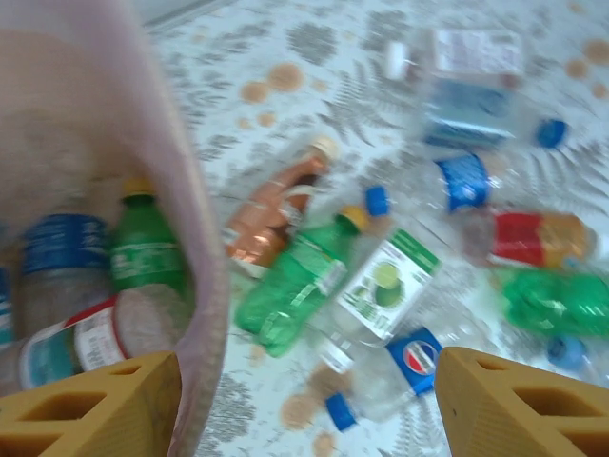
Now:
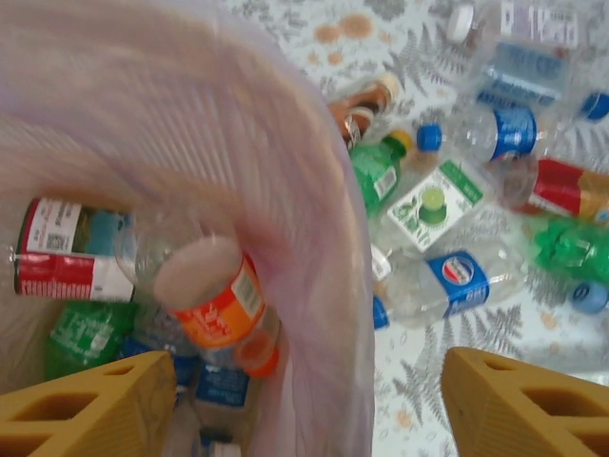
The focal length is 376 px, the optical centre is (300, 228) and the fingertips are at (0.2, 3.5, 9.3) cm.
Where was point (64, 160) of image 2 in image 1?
out of view
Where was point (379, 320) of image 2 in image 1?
[346, 420]
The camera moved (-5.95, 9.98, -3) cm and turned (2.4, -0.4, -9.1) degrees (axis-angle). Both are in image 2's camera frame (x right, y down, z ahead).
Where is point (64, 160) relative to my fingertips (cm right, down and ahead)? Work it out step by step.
In image 1: out of view, so can't triangulate
Depth by eye: about 21.3 cm
Right of the camera = (x - centre x) * depth / focal length = (64 - 300) * 21.3 / 376 = -13.4 cm
Down from the camera = (y - centre y) * depth / focal length = (160 - 228) * 21.3 / 376 = -3.9 cm
Offset = (right, down, depth) - fingertips = (-13.4, -3.9, 21.3) - (0.2, 3.5, 9.3) = (-13.6, -7.4, 12.0) cm
Between the fingers? no
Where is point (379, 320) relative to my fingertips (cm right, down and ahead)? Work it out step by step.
In image 1: (346, 420)
Lens distortion: small
Corrected for the turn = (346, 420) rotated by (-2.4, 0.4, 9.1) degrees = (317, 446)
Parallax in y = 446 - 320 = 126 px
Pixels from centre = 446 - 228 = 218 px
Depth = (focal length * move down - pixels from centre * move ahead) / parallax = (376 * 9.98 - 218 * (-3)) / 126 = (3752.48 - (-654)) / 126 = 4406.48 / 126 = 35.0 cm
Right of the camera = (x - centre x) * depth / focal length = (379 - 300) * 35.0 / 376 = 7.4 cm
Down from the camera = (y - centre y) * depth / focal length = (320 - 228) * 35.0 / 376 = 8.6 cm
Offset = (right, down, depth) - fingertips = (7.4, 8.6, 35.0) - (0.2, 3.5, 9.3) = (7.2, 5.1, 25.7) cm
Between the fingers? no
